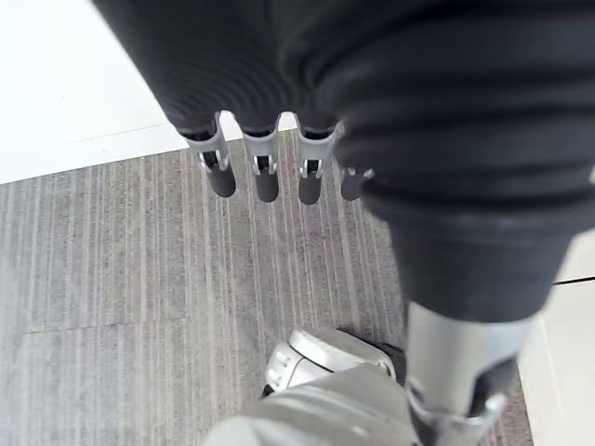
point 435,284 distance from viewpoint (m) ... 0.082
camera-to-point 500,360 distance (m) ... 0.087
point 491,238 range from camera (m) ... 0.071
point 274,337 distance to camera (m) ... 0.598
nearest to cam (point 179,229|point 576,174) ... point 576,174
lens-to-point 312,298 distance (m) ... 0.602
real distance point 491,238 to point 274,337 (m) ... 0.587
